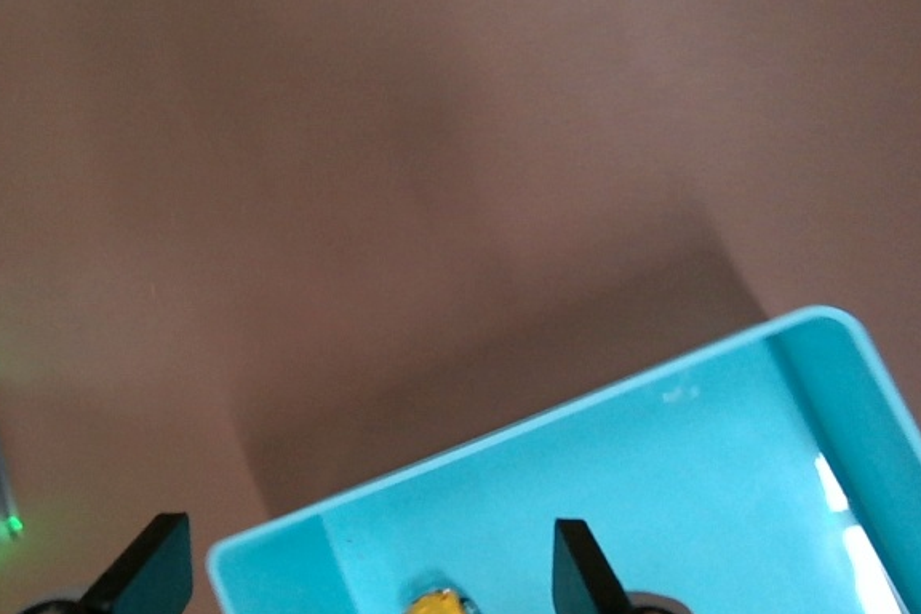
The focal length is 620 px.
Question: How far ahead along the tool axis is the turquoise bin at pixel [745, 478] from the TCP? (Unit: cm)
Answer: 16.0

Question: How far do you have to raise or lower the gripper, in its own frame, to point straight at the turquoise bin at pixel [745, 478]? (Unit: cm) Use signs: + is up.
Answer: -5.2

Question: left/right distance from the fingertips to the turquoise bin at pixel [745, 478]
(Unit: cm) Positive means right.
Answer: 18.9

